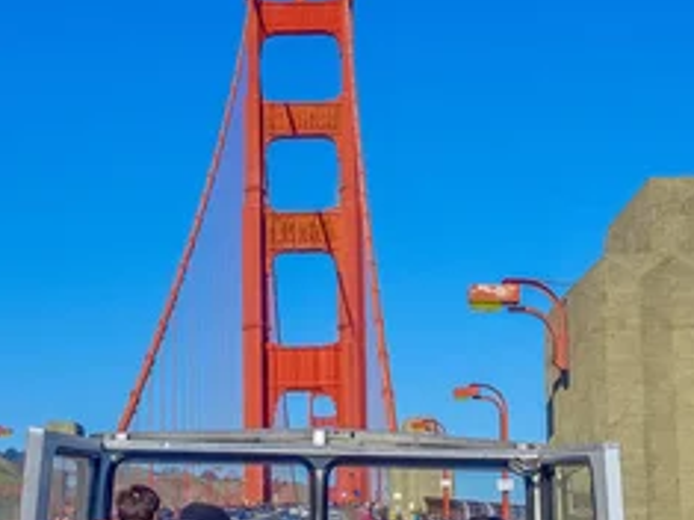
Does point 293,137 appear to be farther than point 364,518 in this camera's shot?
Yes

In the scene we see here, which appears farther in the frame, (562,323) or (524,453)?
(562,323)

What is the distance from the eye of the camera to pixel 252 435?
7641mm

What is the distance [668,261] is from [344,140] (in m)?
19.3

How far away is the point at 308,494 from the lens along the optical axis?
25.1 feet

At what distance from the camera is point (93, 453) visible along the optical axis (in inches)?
295

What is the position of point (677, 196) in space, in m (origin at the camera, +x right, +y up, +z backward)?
(5.61, 1.06, -25.67)

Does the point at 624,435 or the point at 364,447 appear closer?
the point at 364,447

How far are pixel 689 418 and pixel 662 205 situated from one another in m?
3.87

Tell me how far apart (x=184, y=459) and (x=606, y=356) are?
16.7m

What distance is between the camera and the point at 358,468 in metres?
8.09

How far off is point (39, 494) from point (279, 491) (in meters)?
2.15

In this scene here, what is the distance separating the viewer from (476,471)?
7.81m

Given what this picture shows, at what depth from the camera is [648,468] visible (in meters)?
23.8

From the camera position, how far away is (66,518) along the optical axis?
7.20 m

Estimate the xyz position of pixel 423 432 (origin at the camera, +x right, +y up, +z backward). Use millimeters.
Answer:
(403, -912, -7855)

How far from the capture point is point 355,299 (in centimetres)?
3515

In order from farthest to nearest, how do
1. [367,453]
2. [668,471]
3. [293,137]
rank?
[293,137]
[668,471]
[367,453]

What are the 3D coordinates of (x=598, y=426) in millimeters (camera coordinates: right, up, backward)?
(4015, -2681, -24007)

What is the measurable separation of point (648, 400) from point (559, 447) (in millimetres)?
16831

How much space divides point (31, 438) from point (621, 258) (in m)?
18.8

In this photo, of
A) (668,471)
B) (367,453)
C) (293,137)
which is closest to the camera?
(367,453)

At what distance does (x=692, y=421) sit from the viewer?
78.1 feet
